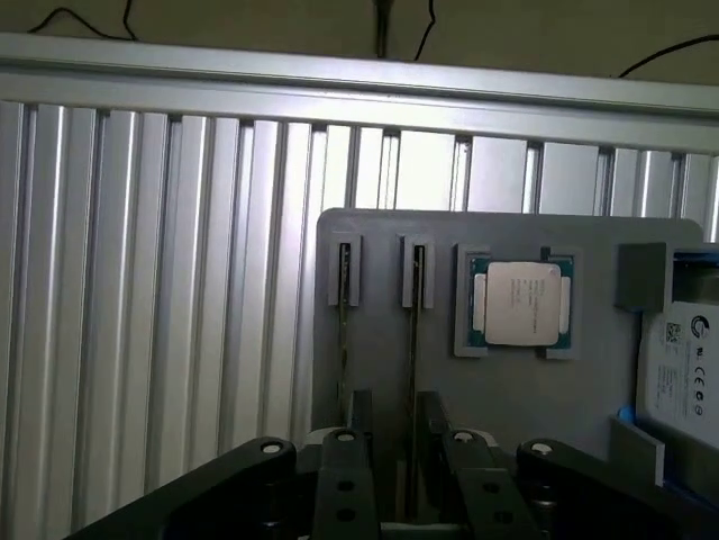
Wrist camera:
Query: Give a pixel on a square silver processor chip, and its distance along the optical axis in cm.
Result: x=519, y=305, 22 cm
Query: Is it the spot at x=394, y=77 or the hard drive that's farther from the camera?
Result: spot at x=394, y=77
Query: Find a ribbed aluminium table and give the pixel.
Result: x=170, y=282
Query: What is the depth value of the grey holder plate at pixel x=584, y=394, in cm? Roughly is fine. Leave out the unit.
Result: 24
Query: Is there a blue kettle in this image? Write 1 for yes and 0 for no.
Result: 0
